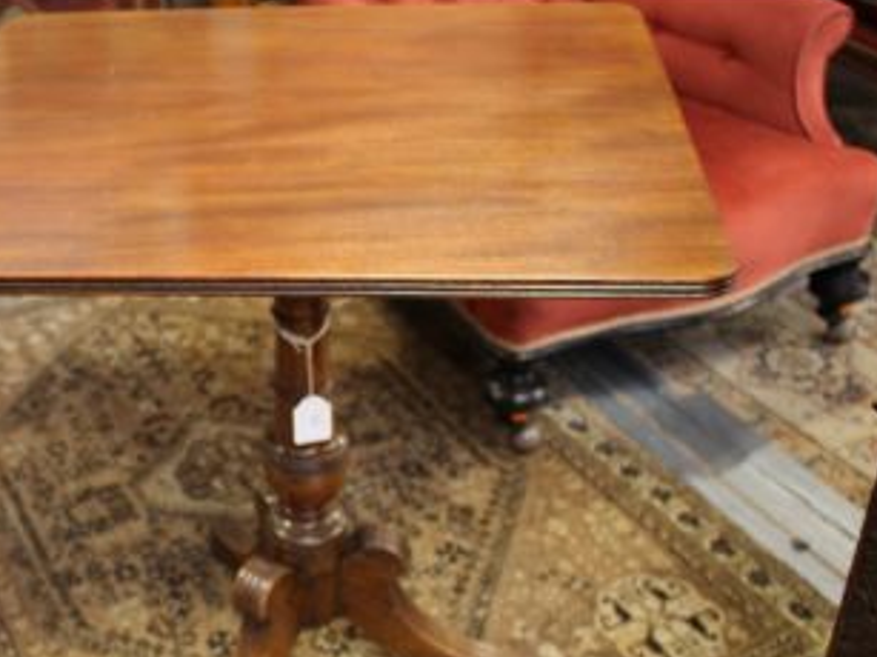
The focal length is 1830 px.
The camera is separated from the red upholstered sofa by 241 cm.
